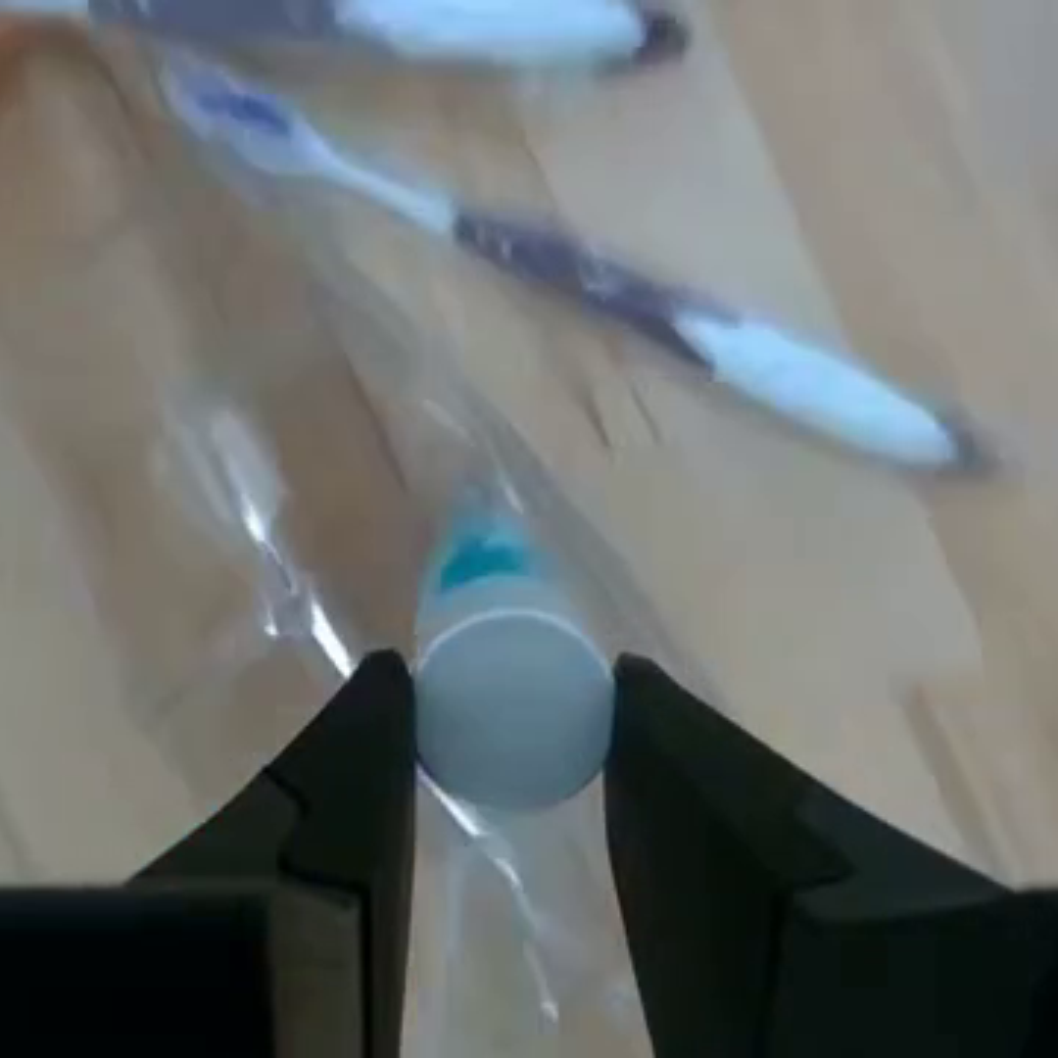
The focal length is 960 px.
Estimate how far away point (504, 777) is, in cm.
10.2
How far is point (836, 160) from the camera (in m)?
0.192
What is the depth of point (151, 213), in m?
0.207
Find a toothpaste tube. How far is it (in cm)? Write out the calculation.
Pixel: (504, 700)
Opposite edges: (415, 661), (606, 661)
Size in the image = 606 - 415 = 191 px
True size ≈ 2.0 cm
Depth = focal length × true size / size in the image = 960 × 2.0 / 191 = 10.1 cm
